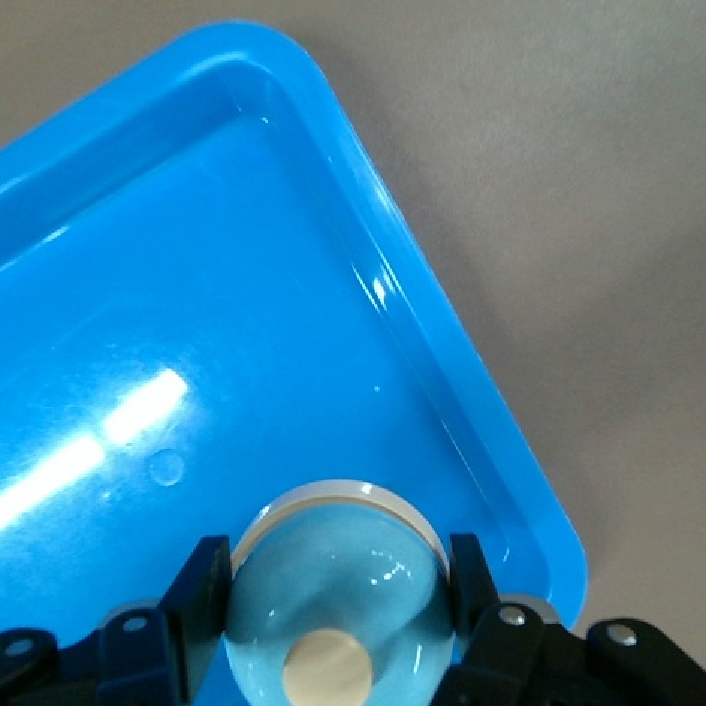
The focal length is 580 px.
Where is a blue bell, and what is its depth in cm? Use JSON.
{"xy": [332, 588], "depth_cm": 12.7}
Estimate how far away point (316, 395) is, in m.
0.239
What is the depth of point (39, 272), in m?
0.238
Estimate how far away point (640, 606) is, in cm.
24.5
